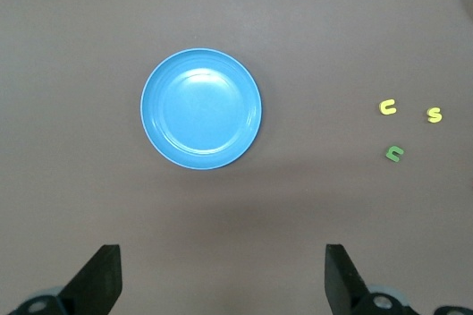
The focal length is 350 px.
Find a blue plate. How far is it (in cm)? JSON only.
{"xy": [200, 104], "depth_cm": 58.0}
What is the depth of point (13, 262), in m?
0.63
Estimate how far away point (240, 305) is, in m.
0.62
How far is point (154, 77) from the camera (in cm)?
56.4
